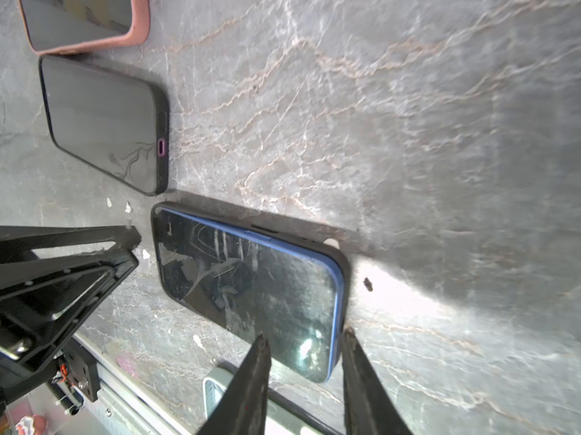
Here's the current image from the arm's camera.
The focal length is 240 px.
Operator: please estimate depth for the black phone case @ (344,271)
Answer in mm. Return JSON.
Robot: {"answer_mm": 125}
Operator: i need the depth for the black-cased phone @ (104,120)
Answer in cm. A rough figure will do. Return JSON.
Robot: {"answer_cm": 19}
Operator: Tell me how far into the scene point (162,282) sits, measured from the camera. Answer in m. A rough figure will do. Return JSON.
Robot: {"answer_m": 0.21}
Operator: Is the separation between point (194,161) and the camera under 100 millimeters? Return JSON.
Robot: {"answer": false}
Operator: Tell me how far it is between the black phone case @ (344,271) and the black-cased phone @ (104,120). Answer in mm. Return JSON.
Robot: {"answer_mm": 203}
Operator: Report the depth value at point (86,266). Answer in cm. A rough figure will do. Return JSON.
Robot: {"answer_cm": 16}
